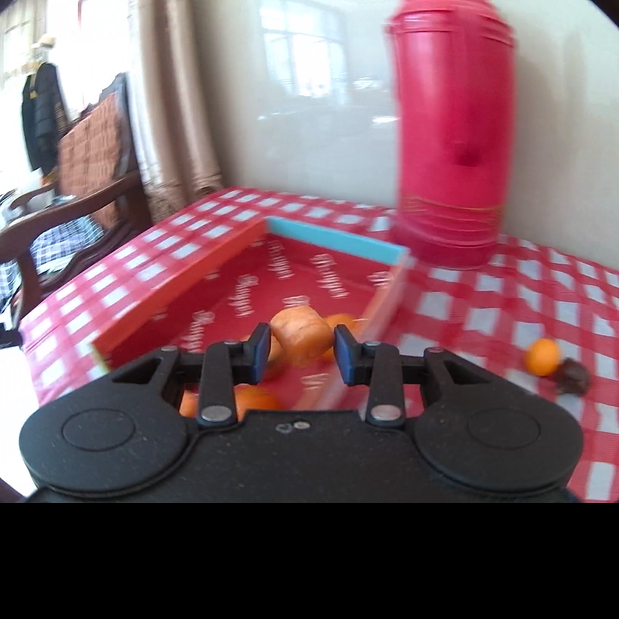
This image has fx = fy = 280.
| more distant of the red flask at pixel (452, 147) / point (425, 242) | point (425, 242) |
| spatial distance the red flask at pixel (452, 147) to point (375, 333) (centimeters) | 19.0 |
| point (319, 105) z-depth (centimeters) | 45.4 |
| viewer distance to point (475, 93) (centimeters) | 19.2 |
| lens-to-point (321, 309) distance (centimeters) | 27.5 |
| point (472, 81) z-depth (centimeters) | 18.5 |
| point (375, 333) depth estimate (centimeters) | 22.2 |
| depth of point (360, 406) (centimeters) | 18.8 |
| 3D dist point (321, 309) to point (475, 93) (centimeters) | 25.5 |
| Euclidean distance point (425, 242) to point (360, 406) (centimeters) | 20.2 |
